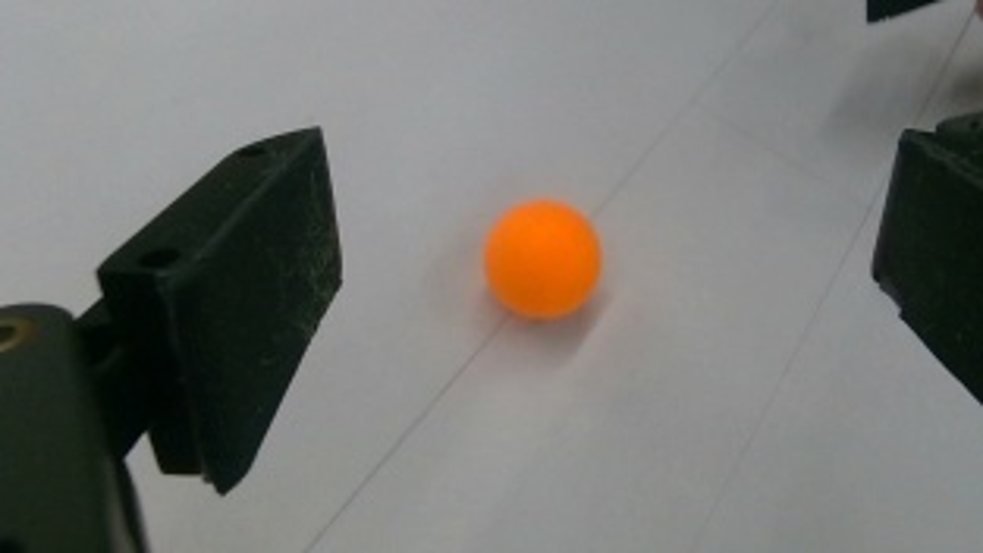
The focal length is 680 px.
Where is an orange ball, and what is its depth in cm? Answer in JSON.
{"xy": [544, 249], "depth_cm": 21.7}
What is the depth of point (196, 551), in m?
0.187
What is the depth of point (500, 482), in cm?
21.0
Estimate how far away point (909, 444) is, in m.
0.238
